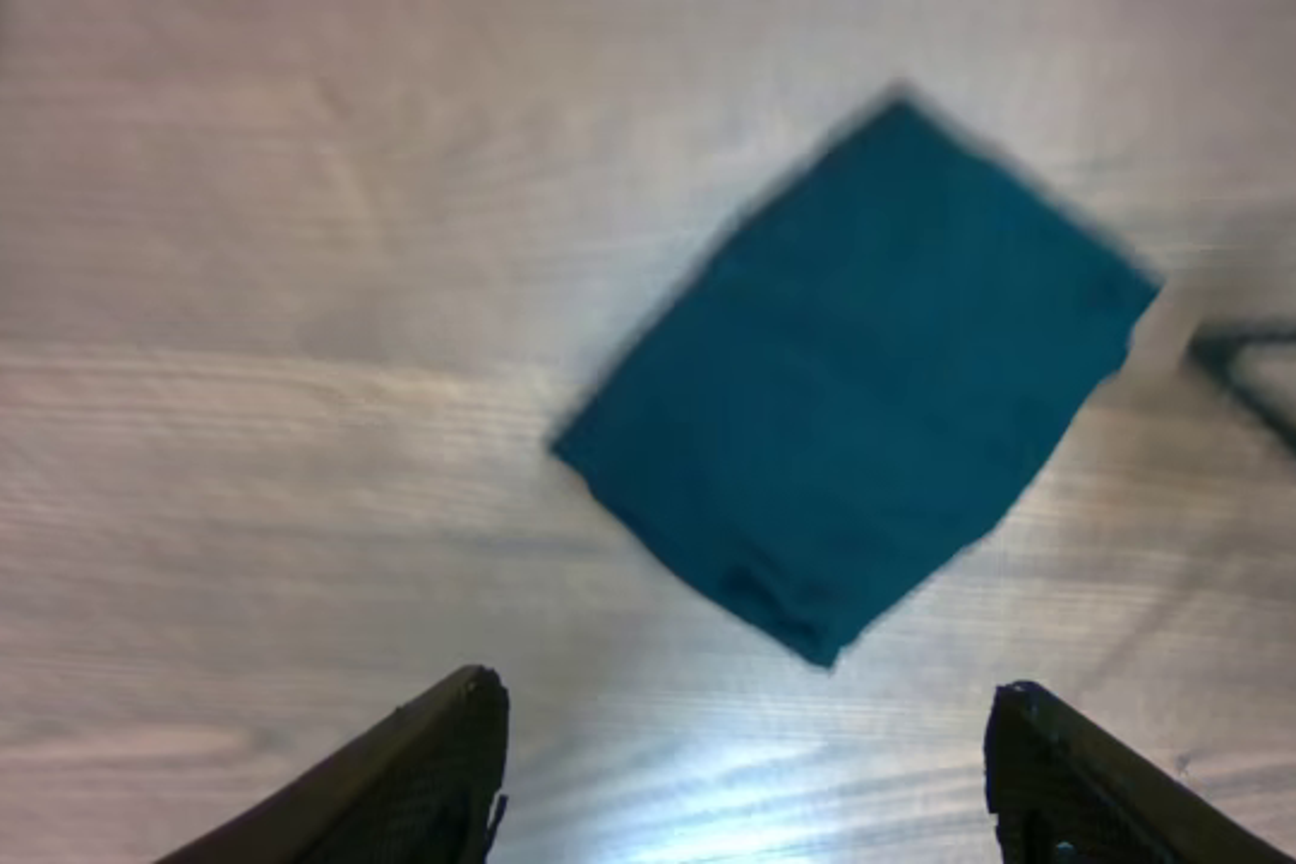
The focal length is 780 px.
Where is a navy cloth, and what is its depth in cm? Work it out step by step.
Location: (812, 435)
Endpoints: (689, 585), (1024, 186)
Size in the image = √((1024 - 689)² + (585 - 186)²) = 521 px
True size ≈ 24.3 cm
Depth = focal length × true size / size in the image = 780 × 24.3 / 521 = 36.4 cm
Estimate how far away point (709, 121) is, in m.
0.36
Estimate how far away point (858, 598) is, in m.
0.36
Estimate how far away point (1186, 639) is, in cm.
37.9
